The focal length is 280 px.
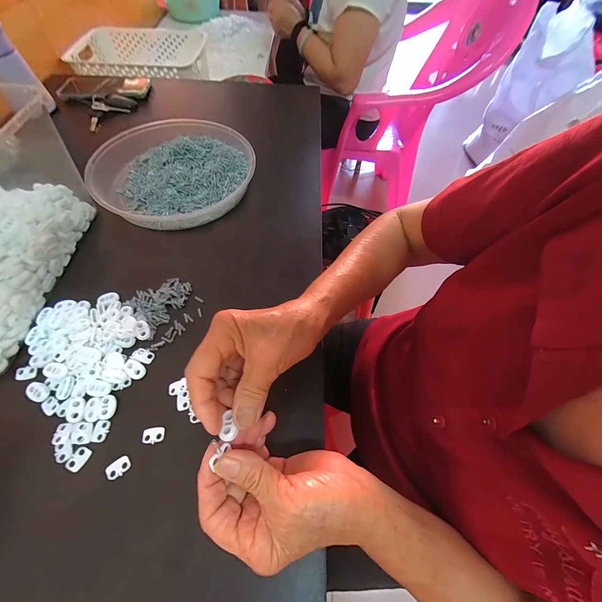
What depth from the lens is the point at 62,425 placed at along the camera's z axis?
25.9 cm

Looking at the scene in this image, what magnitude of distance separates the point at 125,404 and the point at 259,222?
289 millimetres

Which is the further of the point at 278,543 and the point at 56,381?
the point at 56,381

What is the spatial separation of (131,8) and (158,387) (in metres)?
1.748

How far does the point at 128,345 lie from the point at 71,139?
22.31 inches

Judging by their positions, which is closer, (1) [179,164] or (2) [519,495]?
(2) [519,495]

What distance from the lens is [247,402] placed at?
206mm

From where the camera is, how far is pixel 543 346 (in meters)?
0.164

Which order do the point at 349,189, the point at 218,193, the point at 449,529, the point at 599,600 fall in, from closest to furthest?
1. the point at 599,600
2. the point at 449,529
3. the point at 218,193
4. the point at 349,189

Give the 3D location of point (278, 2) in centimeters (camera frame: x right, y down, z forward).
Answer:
(-6.5, -87.5, 81.6)

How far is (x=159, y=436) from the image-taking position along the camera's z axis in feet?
0.845

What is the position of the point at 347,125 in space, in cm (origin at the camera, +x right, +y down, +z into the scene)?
(16.0, -60.7, 96.6)

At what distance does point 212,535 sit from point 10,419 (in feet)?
0.778

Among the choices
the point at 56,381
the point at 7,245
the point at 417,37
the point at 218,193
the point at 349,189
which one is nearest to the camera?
the point at 56,381

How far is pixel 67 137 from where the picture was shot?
58.0 centimetres

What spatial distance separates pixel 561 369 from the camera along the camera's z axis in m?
0.158

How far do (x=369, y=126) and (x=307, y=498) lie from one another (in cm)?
120.1

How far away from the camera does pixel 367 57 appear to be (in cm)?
82.5

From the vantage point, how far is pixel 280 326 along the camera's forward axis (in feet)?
0.678

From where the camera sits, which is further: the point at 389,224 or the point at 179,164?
the point at 179,164

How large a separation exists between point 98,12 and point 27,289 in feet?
5.773

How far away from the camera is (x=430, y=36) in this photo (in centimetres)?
114.3

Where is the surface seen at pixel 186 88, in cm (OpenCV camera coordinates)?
(-26.2, -48.9, 64.1)
